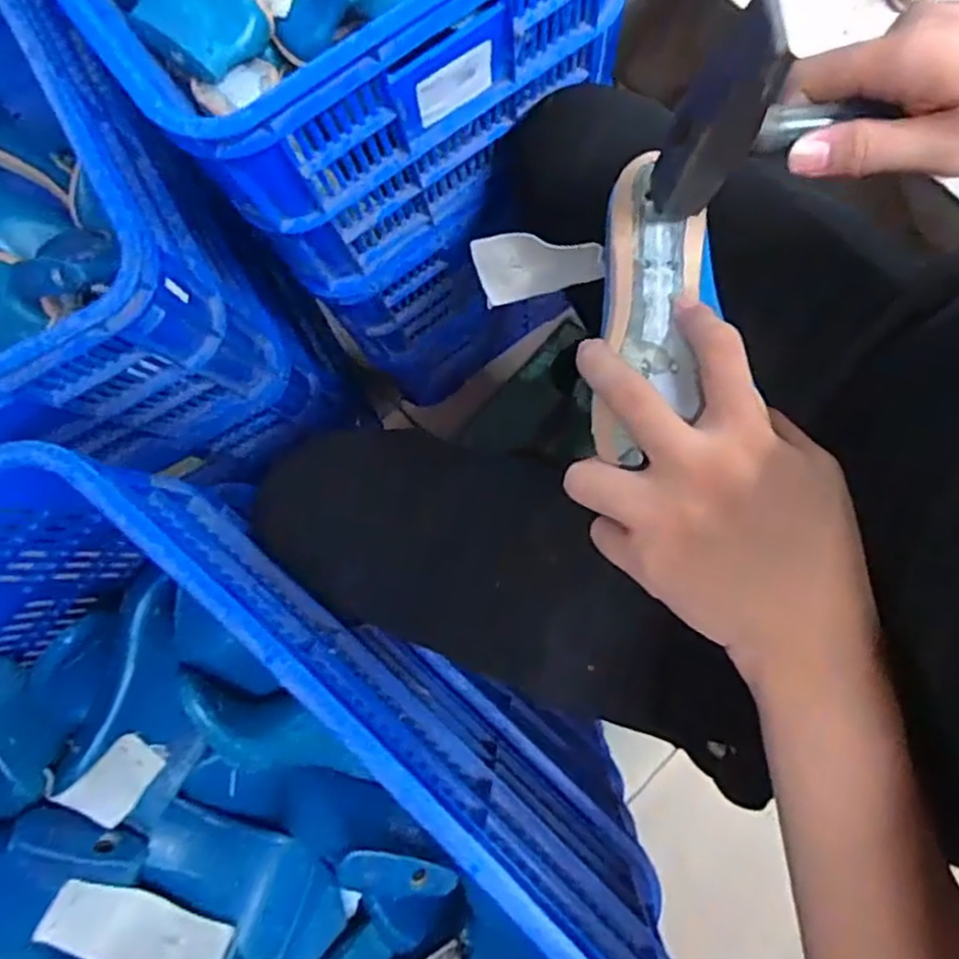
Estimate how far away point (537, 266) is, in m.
0.453
